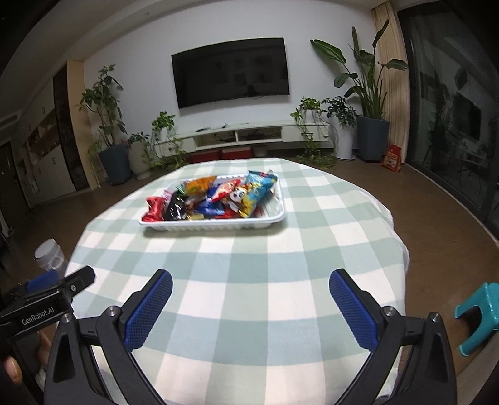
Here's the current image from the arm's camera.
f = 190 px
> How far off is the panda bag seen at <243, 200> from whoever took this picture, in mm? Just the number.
322
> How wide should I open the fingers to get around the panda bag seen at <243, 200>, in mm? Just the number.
50
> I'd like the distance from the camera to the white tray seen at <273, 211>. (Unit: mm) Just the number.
323
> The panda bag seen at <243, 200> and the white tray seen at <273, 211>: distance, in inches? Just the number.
2.1
